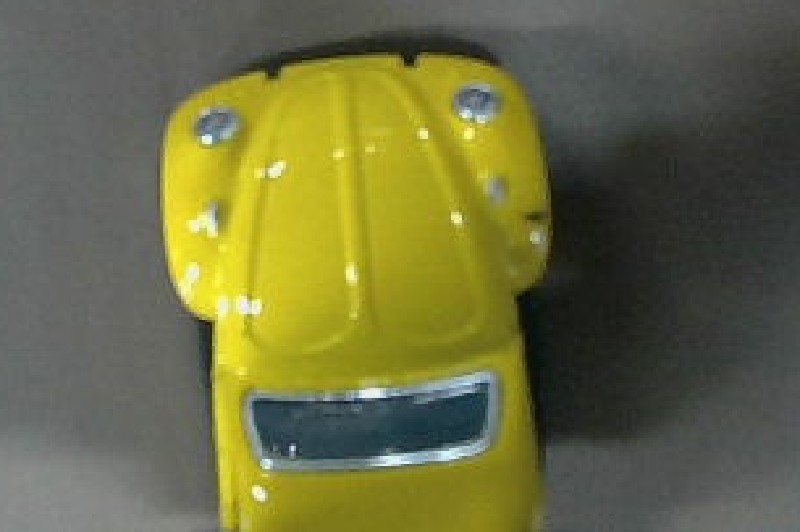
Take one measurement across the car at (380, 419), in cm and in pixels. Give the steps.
Real size ≈ 4.0 cm
Edge pixels: (212, 435), (534, 406)
Apparent size = √((534 - 212)² + (435 - 406)²) = 323 px
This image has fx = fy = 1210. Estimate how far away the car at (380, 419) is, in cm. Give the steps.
Depth = focal length · real size / apparent size = 1210 · 4.0 / 323 = 15.0 cm
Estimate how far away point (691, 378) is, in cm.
17.5
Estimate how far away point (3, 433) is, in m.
0.178
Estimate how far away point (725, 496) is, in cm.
18.0
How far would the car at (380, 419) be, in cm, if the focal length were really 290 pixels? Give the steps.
Depth = focal length · real size / apparent size = 290 · 4.0 / 323 = 3.6 cm
